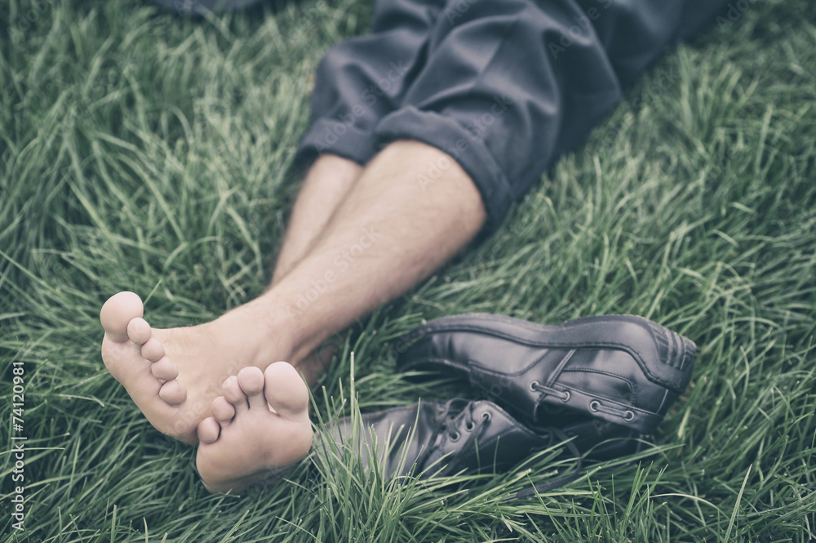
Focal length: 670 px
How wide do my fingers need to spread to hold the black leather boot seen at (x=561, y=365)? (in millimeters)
105 mm

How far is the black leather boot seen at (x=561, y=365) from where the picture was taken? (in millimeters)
656 mm

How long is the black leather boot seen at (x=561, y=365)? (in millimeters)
280 mm

